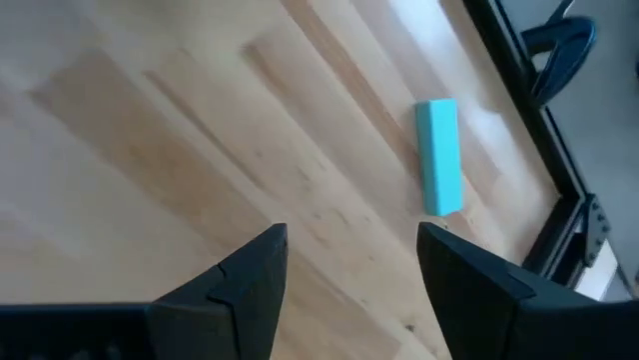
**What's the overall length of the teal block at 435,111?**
9.0 centimetres.

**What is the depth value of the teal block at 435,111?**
24.9 centimetres.

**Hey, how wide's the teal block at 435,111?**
3.1 centimetres.

